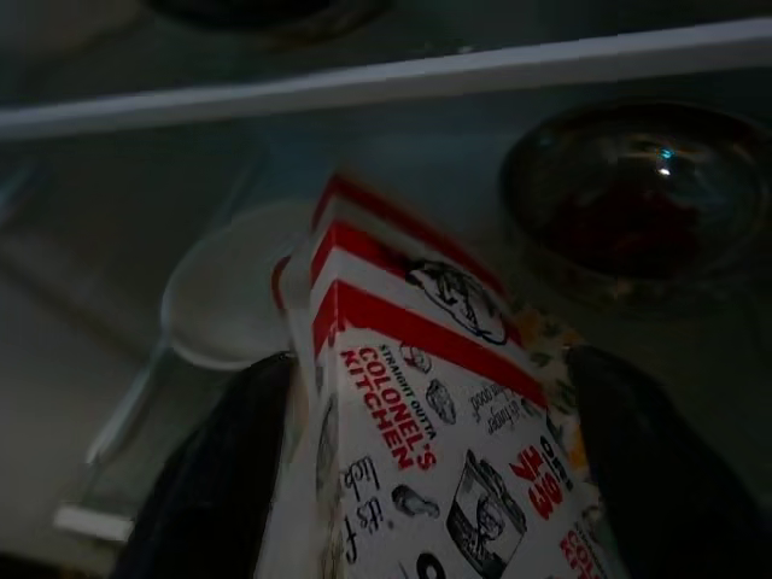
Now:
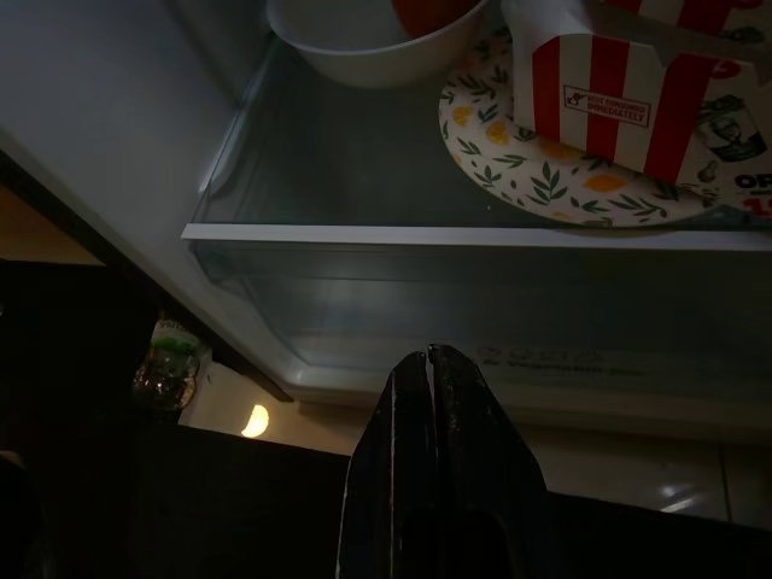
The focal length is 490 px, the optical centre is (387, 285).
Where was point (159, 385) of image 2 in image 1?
out of view
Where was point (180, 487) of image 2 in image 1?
out of view
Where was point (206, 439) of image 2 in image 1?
out of view
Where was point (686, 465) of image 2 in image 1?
out of view
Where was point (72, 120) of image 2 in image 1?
out of view
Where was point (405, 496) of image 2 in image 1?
on the gripper
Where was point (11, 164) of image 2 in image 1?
out of view
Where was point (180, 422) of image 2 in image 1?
out of view
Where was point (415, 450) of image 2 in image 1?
on the gripper
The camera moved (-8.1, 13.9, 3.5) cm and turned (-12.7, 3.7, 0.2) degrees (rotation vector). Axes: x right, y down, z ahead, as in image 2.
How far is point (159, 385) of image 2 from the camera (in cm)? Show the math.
Same point in image 1: out of view, so can't triangulate
Estimated depth ≈ 57.8 cm
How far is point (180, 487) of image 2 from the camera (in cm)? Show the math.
Same point in image 1: out of view, so can't triangulate
Estimated depth ≈ 52.1 cm
